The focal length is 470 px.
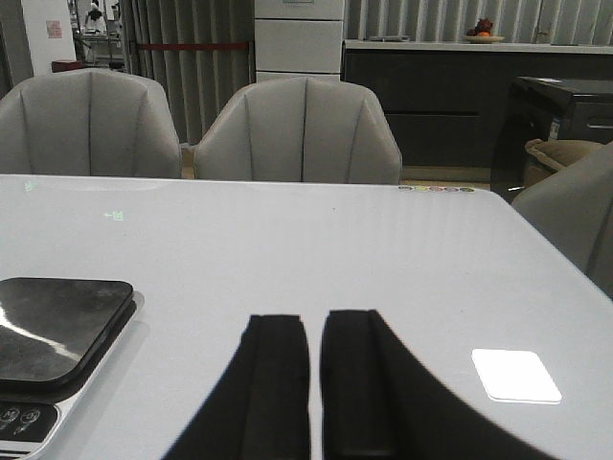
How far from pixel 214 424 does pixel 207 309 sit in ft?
1.365

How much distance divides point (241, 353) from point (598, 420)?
362 mm

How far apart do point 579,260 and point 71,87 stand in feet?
3.777

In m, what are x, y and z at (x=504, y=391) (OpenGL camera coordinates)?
(0.161, -0.138, -0.380)

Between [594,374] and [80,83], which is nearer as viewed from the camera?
[594,374]

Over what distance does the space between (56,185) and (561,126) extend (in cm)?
156.2

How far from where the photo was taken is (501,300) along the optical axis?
1.669ft

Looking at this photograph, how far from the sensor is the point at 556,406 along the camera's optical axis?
1.198ft

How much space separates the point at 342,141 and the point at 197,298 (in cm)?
70.7

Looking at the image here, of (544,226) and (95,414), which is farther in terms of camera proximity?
(544,226)

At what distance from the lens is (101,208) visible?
749 millimetres

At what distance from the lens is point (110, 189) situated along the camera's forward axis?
2.739 feet

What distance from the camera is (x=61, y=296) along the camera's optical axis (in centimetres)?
43.1

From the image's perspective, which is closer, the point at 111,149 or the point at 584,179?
the point at 584,179

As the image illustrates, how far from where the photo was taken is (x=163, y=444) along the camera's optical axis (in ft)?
1.069

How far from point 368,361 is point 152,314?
41.5 cm

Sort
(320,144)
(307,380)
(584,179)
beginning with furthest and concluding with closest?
(320,144) > (584,179) > (307,380)

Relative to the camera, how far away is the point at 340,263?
23.05 inches

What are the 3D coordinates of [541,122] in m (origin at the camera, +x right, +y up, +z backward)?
(0.889, 0.360, -1.775)

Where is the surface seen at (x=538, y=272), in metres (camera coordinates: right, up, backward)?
(0.282, -0.065, -0.571)

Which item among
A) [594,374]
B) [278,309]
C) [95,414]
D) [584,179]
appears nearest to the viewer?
[95,414]

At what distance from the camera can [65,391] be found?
1.106 ft

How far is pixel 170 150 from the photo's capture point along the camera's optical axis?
1070 mm
